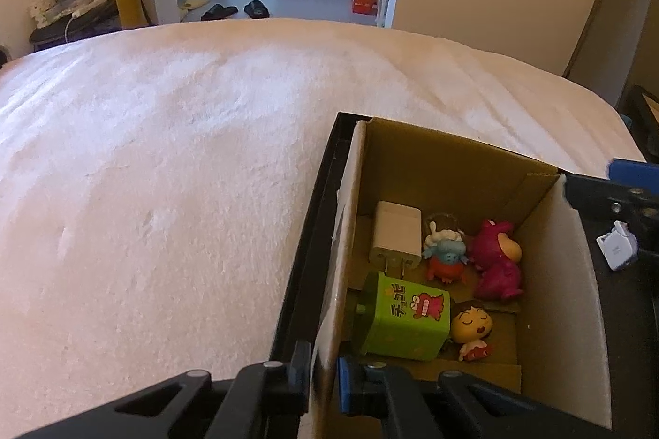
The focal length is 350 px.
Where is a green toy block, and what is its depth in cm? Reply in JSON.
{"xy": [400, 318], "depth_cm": 19.6}
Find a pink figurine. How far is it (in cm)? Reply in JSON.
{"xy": [494, 254], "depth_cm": 24.3}
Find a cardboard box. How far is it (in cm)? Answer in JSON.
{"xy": [551, 356], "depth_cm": 19.2}
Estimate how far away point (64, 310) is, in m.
0.24
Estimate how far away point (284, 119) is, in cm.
37.5
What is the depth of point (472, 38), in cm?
128.8
